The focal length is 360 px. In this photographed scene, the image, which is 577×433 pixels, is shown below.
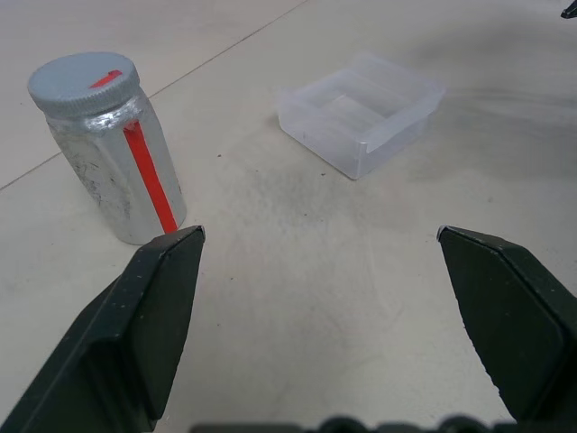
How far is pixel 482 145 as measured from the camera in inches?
11.52

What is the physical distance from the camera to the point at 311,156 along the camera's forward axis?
289 millimetres

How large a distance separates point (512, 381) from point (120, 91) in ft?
0.610

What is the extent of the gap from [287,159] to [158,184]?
11.3 centimetres

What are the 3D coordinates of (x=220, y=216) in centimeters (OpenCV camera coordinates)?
(-4.9, -0.1, 25.3)

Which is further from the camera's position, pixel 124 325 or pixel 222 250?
pixel 222 250

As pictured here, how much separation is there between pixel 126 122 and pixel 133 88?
1.7 centimetres

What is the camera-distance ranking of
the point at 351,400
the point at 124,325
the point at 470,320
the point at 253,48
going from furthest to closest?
the point at 253,48 → the point at 351,400 → the point at 470,320 → the point at 124,325

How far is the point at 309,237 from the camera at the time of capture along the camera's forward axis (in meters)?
0.241

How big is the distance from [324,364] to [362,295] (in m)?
0.048

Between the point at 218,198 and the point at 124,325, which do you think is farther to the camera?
the point at 218,198

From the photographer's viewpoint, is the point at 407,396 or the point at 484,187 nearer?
the point at 407,396

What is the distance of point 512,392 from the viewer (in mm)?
71

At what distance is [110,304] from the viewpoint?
0.063m

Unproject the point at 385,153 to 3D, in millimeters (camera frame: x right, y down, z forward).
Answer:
(76, -51, 281)

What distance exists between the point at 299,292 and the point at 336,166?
10.9cm

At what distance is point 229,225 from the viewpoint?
24.9 centimetres

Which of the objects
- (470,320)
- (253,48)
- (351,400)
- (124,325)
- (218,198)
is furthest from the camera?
(253,48)

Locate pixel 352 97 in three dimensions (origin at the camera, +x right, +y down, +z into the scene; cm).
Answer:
(5.9, -11.2, 33.1)

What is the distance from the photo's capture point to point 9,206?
0.257 metres

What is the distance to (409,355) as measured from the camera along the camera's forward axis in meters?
0.193

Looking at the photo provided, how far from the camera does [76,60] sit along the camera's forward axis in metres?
0.182
